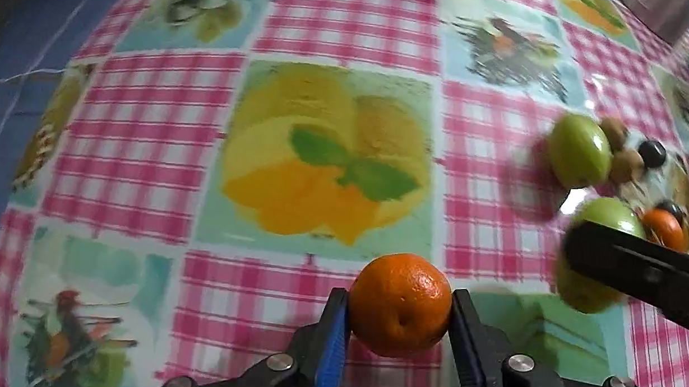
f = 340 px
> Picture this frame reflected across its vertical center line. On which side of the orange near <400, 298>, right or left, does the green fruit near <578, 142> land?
left
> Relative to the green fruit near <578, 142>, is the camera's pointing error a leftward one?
yes
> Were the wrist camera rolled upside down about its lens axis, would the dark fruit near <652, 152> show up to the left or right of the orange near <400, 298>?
left
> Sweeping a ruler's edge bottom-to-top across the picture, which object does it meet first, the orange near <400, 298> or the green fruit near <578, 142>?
the orange
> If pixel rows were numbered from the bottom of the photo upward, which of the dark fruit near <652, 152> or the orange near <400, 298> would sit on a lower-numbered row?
the orange
